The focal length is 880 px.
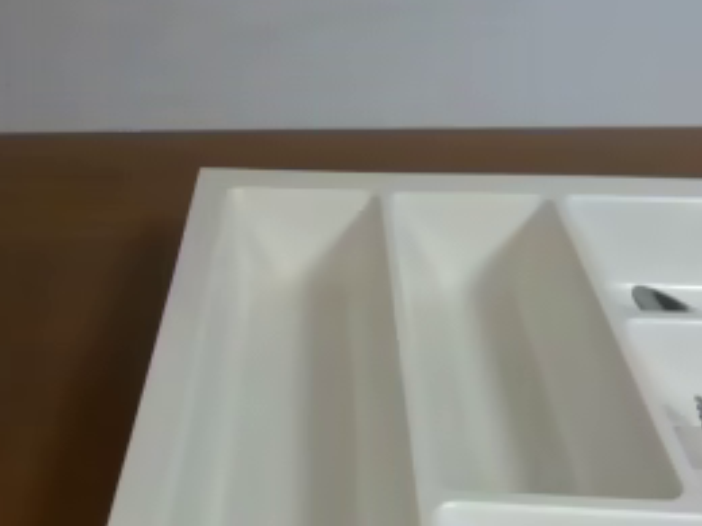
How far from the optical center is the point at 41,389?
0.367m

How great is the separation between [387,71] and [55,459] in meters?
0.359

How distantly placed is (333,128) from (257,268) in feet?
0.667

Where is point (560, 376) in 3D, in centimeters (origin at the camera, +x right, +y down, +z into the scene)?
(8.6, 4.8, 38.2)

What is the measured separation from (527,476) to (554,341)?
2.74 inches

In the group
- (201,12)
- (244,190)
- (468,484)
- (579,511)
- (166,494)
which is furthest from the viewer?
(201,12)

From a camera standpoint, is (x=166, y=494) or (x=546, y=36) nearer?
(x=166, y=494)

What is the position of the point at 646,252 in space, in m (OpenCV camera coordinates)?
(0.144, -0.005, 0.458)

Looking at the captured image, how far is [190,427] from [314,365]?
0.468 ft

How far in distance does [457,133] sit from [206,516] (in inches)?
15.52

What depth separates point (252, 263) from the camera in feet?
1.403

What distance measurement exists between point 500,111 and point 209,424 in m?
0.385

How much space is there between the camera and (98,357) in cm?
38.8

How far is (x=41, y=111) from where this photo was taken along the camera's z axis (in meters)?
0.583

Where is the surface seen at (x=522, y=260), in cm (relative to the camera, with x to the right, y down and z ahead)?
(8.1, -0.1, 43.8)

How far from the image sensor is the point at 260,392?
379mm

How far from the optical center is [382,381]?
383 millimetres

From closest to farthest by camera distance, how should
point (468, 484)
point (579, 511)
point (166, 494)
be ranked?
point (166, 494) → point (579, 511) → point (468, 484)

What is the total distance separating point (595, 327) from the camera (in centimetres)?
35.9

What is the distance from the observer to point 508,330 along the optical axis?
43.1 cm

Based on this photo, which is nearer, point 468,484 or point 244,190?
point 468,484

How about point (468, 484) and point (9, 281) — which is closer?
point (468, 484)

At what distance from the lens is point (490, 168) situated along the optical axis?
571 mm
